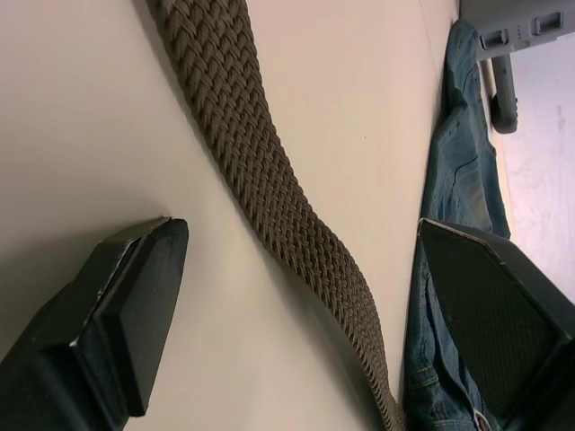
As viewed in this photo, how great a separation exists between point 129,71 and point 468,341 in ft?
0.323

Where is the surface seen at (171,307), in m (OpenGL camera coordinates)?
(-0.027, -0.022, -0.083)

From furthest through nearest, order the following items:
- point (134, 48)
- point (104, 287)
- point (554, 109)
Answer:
point (554, 109)
point (134, 48)
point (104, 287)

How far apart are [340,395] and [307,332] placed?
0.153 feet

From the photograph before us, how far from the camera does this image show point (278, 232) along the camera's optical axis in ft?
0.389

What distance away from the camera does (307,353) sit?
0.144m

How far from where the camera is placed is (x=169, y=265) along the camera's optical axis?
80 mm

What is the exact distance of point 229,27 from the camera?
0.307 ft

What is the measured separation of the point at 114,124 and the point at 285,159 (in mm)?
52

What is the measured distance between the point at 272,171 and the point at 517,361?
79 mm

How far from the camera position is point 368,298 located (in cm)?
15.3

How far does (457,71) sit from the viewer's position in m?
0.337

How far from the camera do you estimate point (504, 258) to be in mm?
69

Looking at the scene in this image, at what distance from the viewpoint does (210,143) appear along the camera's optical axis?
0.098 metres

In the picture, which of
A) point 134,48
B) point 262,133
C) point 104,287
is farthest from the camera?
point 262,133

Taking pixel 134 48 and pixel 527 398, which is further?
pixel 134 48

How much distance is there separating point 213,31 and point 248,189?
4.4cm

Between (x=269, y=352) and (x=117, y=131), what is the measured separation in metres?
0.088

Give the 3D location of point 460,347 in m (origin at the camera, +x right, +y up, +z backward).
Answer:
(0.040, -0.031, -0.081)

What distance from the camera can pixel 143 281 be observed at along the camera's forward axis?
0.067 metres

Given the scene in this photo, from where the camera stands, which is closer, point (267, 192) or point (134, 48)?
point (134, 48)

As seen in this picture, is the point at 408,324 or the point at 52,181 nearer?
the point at 52,181

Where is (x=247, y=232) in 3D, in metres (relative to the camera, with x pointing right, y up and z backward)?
(-0.013, -0.006, -0.114)
